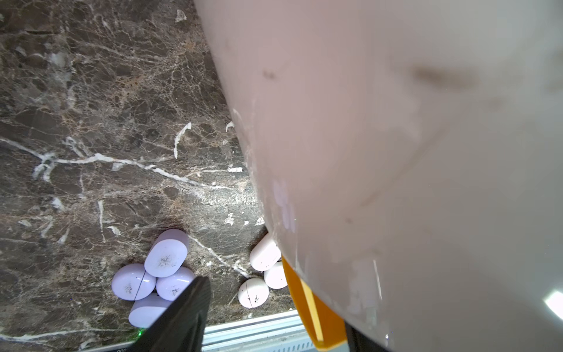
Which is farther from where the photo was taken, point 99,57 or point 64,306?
point 64,306

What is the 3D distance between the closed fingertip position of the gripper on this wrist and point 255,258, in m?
0.202

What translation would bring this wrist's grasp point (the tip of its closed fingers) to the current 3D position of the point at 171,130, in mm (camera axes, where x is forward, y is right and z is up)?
(118, -112, 96)

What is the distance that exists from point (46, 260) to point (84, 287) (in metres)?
0.053

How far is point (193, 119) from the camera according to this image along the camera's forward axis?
21.5cm

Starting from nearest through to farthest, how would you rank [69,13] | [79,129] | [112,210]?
[69,13], [79,129], [112,210]

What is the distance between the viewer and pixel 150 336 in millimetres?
60

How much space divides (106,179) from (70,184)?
1.31 inches

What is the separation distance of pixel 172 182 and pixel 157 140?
48 mm

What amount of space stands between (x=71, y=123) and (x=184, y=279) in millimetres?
210

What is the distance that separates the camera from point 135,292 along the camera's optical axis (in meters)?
0.253

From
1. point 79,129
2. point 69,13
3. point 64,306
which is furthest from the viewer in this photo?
point 64,306

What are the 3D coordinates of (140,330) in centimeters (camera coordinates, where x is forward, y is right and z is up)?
(30.7, -20.9, -22.6)

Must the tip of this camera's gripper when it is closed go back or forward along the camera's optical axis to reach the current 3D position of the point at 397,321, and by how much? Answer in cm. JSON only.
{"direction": "back", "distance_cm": 3.3}

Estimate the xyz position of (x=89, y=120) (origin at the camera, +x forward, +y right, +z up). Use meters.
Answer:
(0.192, -0.182, 0.051)

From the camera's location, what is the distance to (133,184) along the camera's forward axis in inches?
8.83

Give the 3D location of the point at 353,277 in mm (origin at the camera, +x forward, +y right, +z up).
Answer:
(73, 29, -35)

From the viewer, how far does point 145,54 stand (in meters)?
0.184

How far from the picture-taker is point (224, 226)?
10.80 inches

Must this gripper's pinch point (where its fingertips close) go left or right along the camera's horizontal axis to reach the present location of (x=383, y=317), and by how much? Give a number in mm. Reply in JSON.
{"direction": "right", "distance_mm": 38}

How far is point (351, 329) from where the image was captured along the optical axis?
79 mm

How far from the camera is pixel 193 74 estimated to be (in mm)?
199

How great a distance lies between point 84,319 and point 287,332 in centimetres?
33.6

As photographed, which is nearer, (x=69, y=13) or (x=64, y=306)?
(x=69, y=13)

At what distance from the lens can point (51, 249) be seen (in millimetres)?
228

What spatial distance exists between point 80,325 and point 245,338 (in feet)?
0.844
